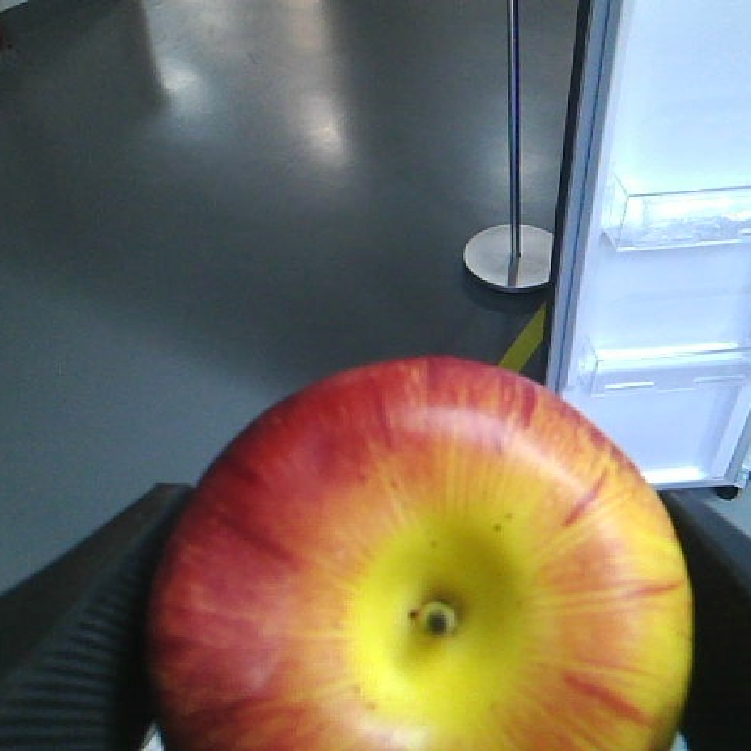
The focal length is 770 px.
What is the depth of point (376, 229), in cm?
218.3
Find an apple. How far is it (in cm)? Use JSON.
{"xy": [420, 559], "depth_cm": 9.4}
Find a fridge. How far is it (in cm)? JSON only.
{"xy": [739, 324], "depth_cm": 115.0}
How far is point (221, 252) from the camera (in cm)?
213.9
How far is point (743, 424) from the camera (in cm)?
132.4
